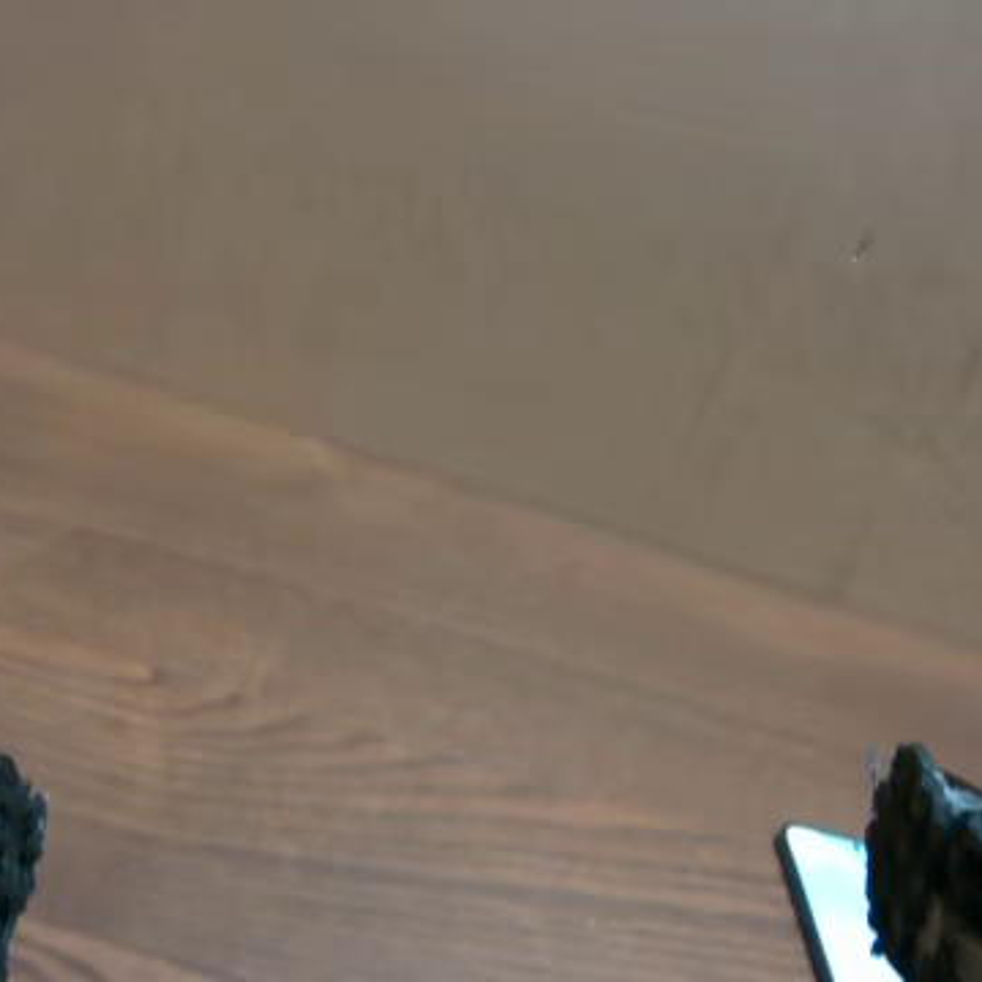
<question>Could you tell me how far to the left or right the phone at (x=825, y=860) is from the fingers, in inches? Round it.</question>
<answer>6 inches to the right</answer>
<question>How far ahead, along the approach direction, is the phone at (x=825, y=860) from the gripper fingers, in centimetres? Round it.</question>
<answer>~21 centimetres</answer>
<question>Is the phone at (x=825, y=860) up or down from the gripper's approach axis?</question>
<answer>down</answer>
